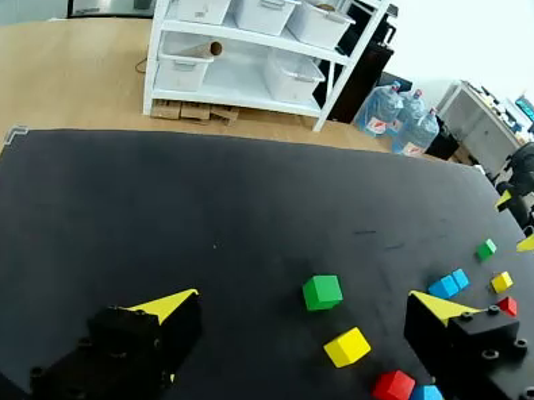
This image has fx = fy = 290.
If this photo were mirrored horizontally, would the blue cube at x=426, y=397 appear to the right or left of the green cube at x=323, y=293?
left
A vertical line sweeps across the photo from left to right. Which does it reach last, the blue cube at x=426, y=397 or the green cube at x=323, y=293?
the blue cube
Picture a shutter sliding down over the image from the top. Which gets covered first: the green cube at x=323, y=293 or the blue cube at x=426, y=397?
the green cube
The yellow cube at x=348, y=347 sits toward which compass direction, east or west, if this photo was taken with the camera level and looking north?
east
If you read the photo like a line of English text, does the yellow cube at x=348, y=347 come after or before the middle?
after
In top-left-origin pixel coordinates, is the y of the blue cube at x=426, y=397 minus the y of the green cube at x=323, y=293 positive or negative?
positive
